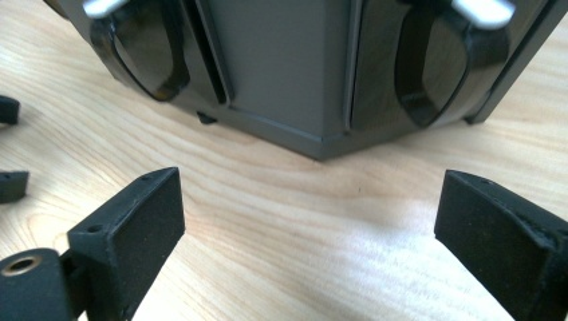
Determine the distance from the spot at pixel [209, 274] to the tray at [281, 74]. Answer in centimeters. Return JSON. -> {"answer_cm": 10.4}
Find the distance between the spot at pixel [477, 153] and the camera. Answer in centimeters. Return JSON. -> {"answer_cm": 17.2}
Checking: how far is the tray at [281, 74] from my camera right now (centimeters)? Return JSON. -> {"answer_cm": 13.2}
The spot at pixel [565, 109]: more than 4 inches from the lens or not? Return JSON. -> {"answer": true}
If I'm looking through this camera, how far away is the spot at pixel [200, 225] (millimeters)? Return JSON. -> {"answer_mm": 163}
